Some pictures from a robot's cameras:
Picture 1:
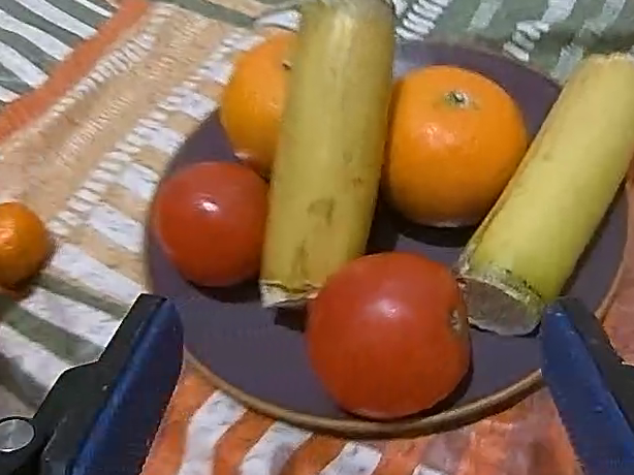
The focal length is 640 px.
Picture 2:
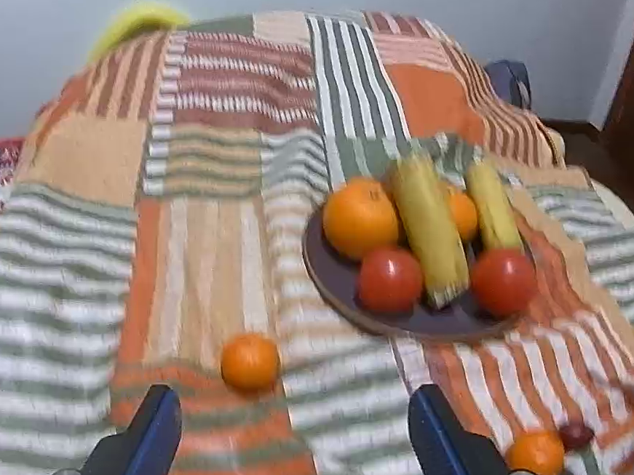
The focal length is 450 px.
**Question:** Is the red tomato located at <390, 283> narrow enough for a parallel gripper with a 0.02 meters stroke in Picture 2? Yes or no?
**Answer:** No.

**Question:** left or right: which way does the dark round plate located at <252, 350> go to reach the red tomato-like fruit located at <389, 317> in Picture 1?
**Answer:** Right.

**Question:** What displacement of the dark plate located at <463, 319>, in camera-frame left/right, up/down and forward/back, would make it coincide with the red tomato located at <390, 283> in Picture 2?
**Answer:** Left by 0.059 meters, up by 0.026 meters, back by 0.014 meters.

